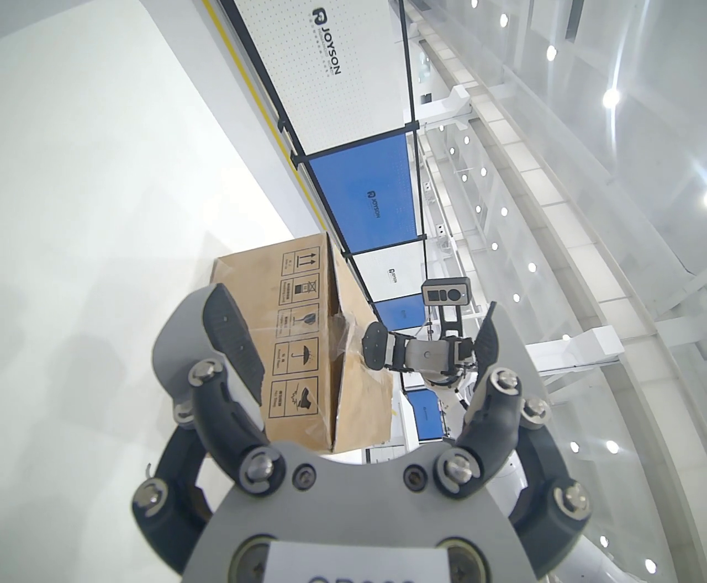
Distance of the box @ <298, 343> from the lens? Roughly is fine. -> Its depth is about 0.3 m.
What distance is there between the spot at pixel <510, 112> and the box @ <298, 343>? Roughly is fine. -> My estimate is 7.7 m.
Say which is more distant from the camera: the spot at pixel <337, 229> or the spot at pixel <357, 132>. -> The more distant is the spot at pixel <337, 229>.
